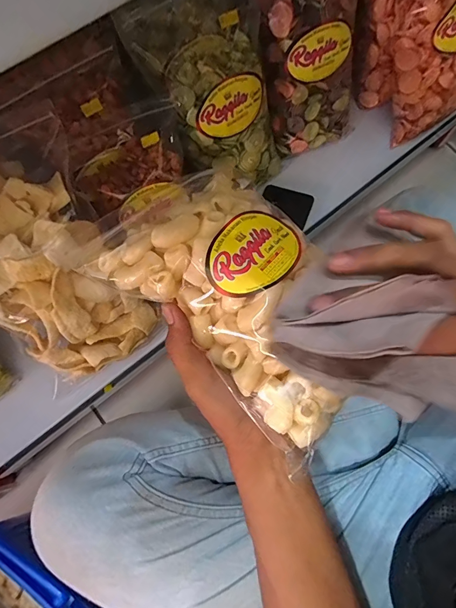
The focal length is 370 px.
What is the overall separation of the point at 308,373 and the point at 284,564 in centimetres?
18.2

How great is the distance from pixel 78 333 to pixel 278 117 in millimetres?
403

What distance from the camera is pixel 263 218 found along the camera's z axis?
0.308 metres

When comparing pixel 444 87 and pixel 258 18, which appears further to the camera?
pixel 444 87

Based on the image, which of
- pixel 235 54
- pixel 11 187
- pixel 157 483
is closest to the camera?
pixel 157 483

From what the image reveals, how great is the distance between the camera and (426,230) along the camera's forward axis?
0.841 feet

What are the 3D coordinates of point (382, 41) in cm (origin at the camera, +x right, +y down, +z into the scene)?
(22.0, -37.3, 52.9)

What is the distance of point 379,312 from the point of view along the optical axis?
0.706ft

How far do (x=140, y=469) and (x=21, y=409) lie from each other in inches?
10.21

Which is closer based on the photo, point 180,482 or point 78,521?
point 78,521

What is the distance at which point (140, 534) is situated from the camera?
30.5 centimetres

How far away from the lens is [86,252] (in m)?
0.392

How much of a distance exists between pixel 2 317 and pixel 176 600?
0.322m

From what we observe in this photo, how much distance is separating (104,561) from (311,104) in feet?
1.891

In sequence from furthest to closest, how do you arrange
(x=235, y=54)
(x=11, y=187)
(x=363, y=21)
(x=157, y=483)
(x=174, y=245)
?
(x=363, y=21)
(x=235, y=54)
(x=11, y=187)
(x=157, y=483)
(x=174, y=245)

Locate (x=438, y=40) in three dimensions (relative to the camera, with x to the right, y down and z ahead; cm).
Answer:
(27.2, -34.1, 48.0)

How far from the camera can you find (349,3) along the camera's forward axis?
1.504 ft

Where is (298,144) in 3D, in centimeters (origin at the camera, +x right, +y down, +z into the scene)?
(10.7, -24.0, 55.9)

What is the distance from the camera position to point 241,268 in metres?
0.276

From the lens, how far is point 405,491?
0.403 metres

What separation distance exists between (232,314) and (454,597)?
0.282 metres

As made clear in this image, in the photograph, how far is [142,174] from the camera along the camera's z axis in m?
0.435

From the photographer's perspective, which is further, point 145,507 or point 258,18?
point 258,18
